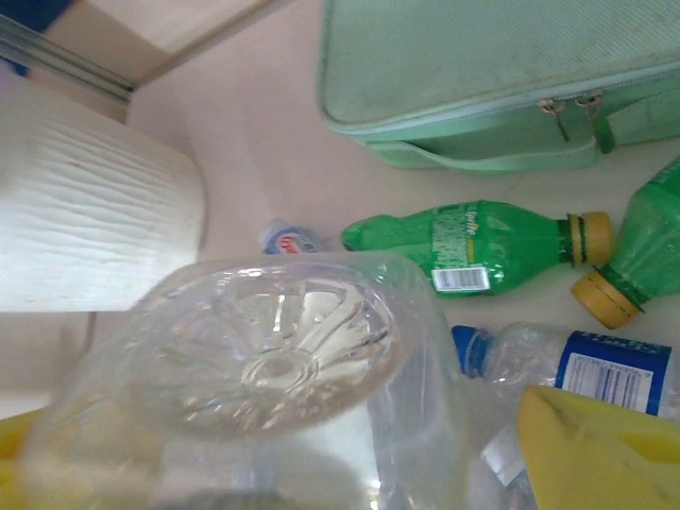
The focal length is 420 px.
**Question:** In the camera image, which one lacks the other on its left side: the green bottle at <468, 250> or the blue-labelled bottle at <611, 371>?
**Answer:** The green bottle.

**Question:** For a loop over y counting up from 0 in top-left-origin pixel coordinates, which is reached first, the green bottle at <468, 250> or the blue-labelled bottle at <611, 371>?
**Answer:** The green bottle.

